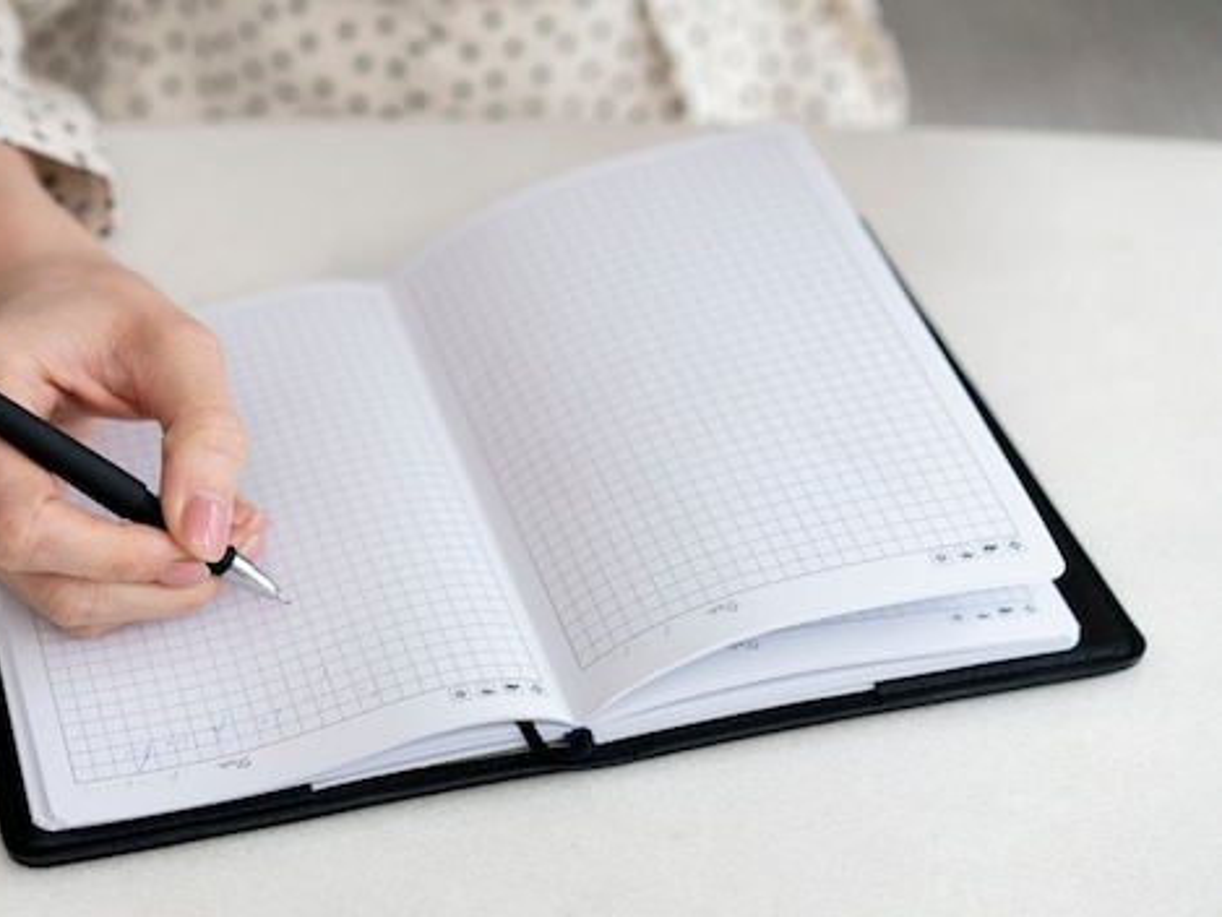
Roughly how long would you say the black notebook cover is? Give it in inches.
about 11.0 inches
The black notebook cover is how far from the camera? Give it in inches.
about 26.5 inches
